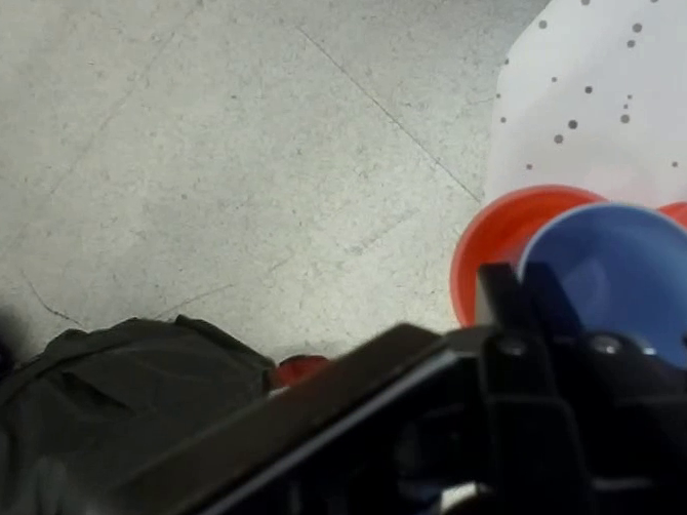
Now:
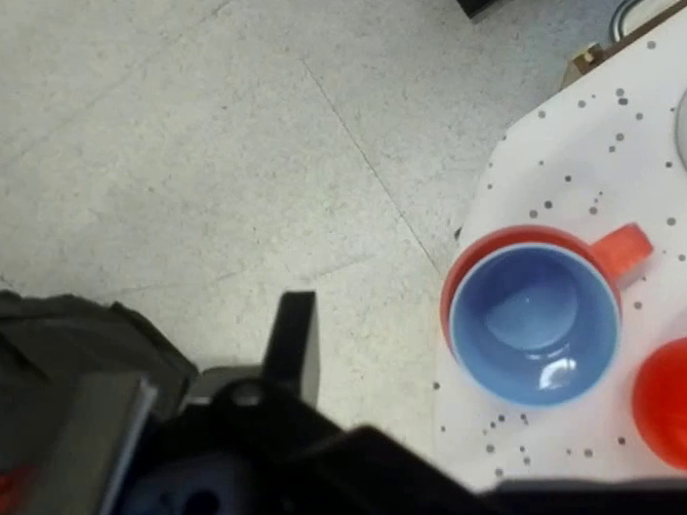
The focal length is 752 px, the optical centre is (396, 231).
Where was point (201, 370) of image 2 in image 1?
[277, 363]
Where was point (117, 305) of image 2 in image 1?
[180, 318]
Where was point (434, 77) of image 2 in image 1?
[436, 11]
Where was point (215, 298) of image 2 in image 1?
[272, 288]
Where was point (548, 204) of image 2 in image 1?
[572, 124]
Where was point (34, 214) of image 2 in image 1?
[79, 248]
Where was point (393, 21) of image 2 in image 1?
out of view
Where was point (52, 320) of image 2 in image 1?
[120, 349]
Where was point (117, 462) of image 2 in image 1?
on the gripper
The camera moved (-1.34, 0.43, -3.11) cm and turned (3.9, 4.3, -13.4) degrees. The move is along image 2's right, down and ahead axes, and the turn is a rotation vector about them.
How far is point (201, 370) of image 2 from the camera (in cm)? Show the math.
Match in image 1: (277, 363)
Lens distortion: small
With the camera's turn undone = (277, 363) rotated by (-3.9, -4.3, 13.4) degrees = (182, 380)
Disparity in x = 182 - 201 = -19 px
Pixels from centre = 182 - 396 = -214 px
Depth = (focal length * move right - pixels from centre * move ahead) / disparity = (752 * (-1.34) - (-214) * (-3.11)) / (-19) = (-1007.68 - 665.54) / (-19) = -1673.22 / (-19) = 88.1 cm
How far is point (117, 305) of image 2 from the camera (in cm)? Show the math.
Match in image 1: (180, 318)
Lens distortion: small
With the camera's turn undone = (180, 318) rotated by (-3.9, -4.3, 13.4) degrees = (95, 312)
Disparity in x = 95 - 117 = -22 px
Pixels from centre = 95 - 396 = -301 px
Depth = (focal length * move right - pixels from centre * move ahead) / disparity = (752 * (-1.34) - (-301) * (-3.11)) / (-22) = (-1007.68 - 936.11) / (-22) = -1943.79 / (-22) = 88.4 cm
